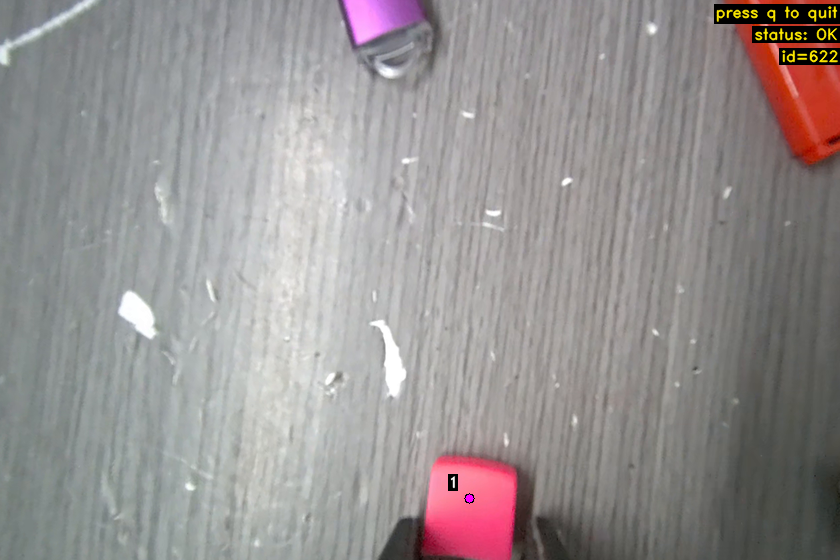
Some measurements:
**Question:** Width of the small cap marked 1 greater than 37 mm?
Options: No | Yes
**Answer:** No

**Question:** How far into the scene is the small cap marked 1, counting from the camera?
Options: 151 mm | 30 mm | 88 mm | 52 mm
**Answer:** 88 mm

